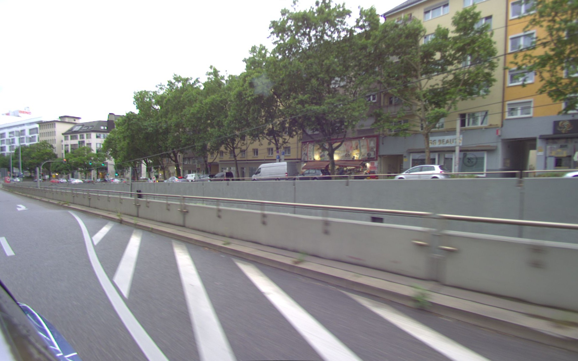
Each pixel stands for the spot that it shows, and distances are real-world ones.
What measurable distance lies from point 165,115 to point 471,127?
44.2 meters

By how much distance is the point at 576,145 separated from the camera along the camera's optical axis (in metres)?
22.8

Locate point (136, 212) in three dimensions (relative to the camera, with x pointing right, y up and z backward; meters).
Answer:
(-5.31, -1.16, -10.81)

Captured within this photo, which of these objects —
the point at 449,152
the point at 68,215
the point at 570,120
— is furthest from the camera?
the point at 449,152

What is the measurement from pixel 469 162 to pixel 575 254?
70.4 ft

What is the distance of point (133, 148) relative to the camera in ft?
222

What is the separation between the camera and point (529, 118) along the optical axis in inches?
978

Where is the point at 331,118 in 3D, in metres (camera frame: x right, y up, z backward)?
(5.36, 6.76, -34.21)

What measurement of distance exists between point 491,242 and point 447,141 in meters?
21.9

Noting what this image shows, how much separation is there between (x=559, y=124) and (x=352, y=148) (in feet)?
62.7

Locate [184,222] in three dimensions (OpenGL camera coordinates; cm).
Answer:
(-281, -117, -843)

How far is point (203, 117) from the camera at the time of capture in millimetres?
42090

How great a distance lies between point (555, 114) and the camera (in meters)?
23.7

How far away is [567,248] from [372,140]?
27.1 m

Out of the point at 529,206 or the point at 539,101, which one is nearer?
the point at 529,206

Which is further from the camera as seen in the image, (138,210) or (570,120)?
(570,120)

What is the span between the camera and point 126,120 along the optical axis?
172 feet

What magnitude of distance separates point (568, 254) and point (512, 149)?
25191 millimetres

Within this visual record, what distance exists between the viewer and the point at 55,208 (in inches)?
668

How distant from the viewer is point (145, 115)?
56.5 metres

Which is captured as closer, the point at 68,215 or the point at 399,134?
the point at 68,215

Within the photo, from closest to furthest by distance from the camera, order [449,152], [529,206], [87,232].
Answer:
[87,232]
[529,206]
[449,152]

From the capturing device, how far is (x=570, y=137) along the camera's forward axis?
908 inches
